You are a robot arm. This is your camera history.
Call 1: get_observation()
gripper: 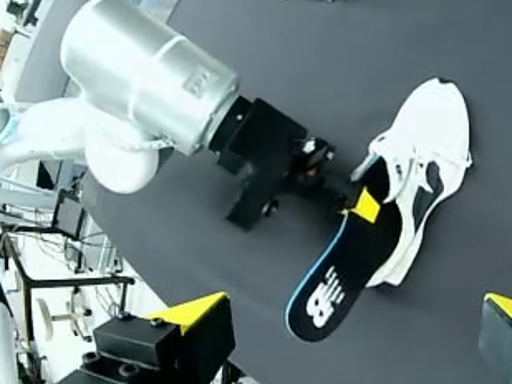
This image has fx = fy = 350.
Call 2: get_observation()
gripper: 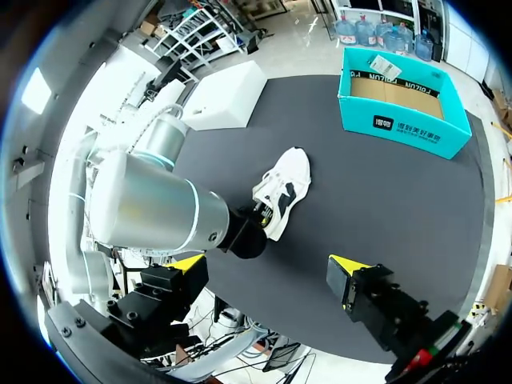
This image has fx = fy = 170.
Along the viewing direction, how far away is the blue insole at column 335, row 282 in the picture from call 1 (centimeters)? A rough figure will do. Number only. 35
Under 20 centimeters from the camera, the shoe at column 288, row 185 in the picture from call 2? No
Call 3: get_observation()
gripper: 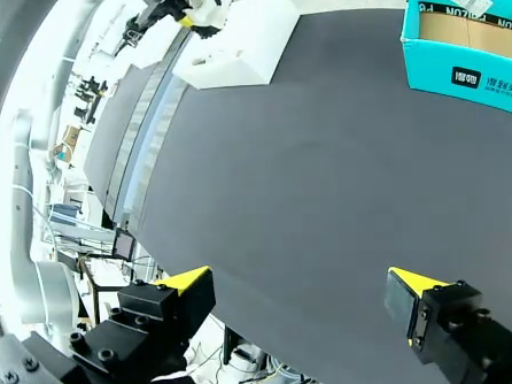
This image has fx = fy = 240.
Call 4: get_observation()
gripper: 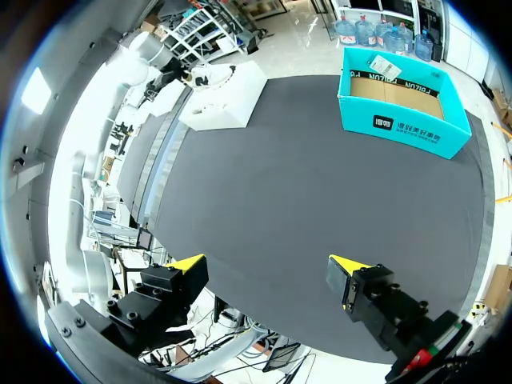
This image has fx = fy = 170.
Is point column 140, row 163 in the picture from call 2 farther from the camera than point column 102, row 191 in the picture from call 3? No
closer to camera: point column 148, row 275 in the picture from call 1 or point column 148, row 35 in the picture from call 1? point column 148, row 35 in the picture from call 1
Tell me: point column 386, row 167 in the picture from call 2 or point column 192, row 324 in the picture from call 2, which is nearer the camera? point column 386, row 167 in the picture from call 2
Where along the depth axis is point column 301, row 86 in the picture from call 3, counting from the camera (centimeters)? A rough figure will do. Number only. 59
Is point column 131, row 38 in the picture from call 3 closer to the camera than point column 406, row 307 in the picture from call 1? No
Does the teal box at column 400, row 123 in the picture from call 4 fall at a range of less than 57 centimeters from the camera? Yes
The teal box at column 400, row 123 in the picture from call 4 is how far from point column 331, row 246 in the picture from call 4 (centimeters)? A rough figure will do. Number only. 39
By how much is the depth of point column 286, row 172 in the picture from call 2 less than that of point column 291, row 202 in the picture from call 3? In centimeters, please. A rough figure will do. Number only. 8
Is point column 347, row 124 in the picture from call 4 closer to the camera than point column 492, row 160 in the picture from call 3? No
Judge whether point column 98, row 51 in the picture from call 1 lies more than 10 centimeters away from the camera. Yes
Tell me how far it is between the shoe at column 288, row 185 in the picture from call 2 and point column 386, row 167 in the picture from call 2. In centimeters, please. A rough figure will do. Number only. 30
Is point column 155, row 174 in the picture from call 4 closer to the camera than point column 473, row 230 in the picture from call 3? No
